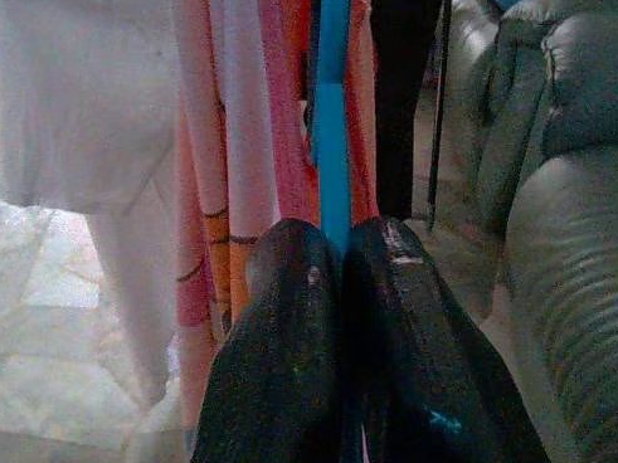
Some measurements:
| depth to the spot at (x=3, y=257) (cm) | 114.8 |
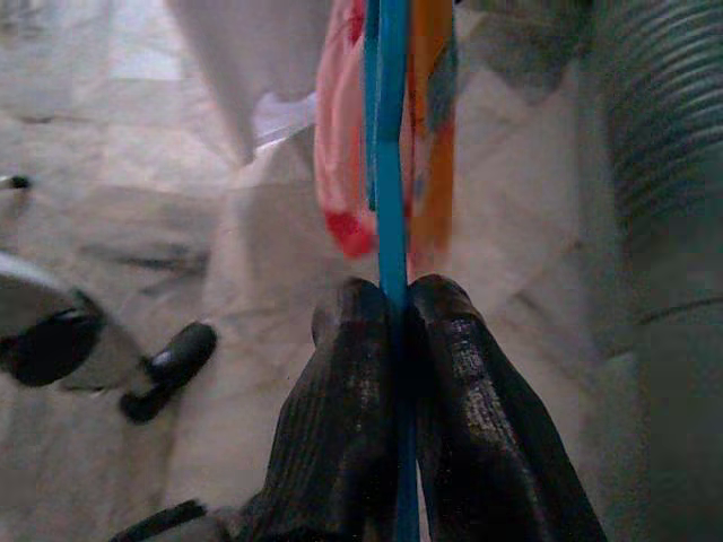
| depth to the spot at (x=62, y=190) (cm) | 88.8 |
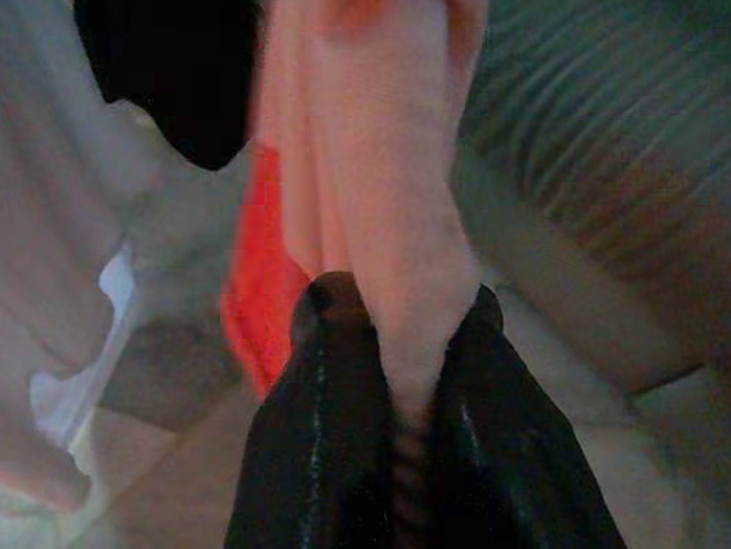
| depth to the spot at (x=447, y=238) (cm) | 6.6 |
